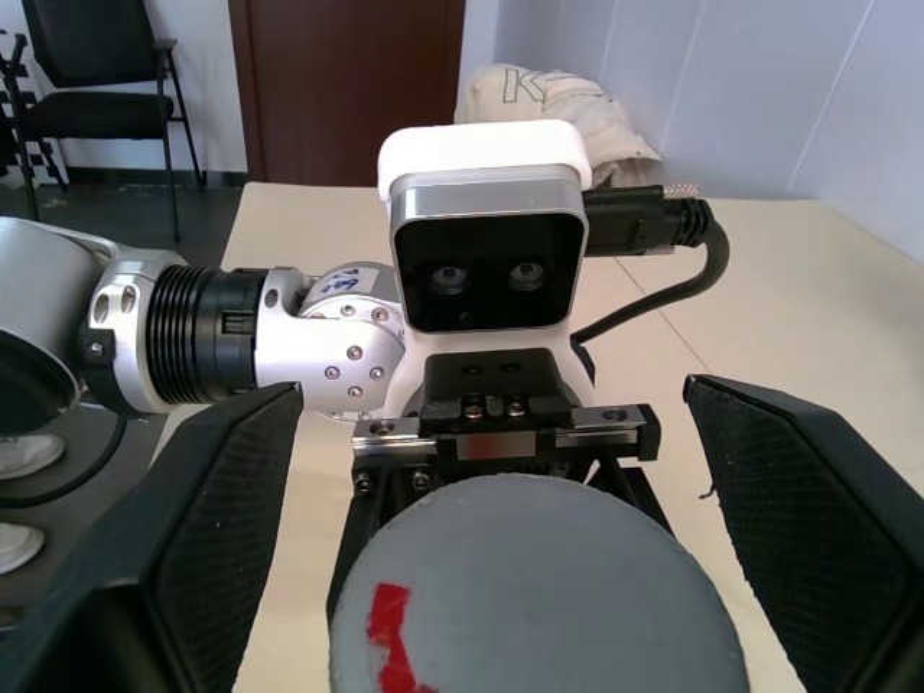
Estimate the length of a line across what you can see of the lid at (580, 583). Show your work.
Real size ≈ 4.7 cm
Opposite edges: (345, 583), (712, 583)
Size in the image = 712 - 345 = 367 px
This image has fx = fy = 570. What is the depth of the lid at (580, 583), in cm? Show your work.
Distance from the camera = focal length · real size / size in the image = 570 · 4.7 / 367 = 7.3 cm
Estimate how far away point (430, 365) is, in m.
0.147
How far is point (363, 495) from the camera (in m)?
0.126
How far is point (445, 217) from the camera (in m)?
0.113
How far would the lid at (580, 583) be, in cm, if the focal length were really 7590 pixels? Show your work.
Distance from the camera = focal length · real size / size in the image = 7590 · 4.7 / 367 = 97.2 cm
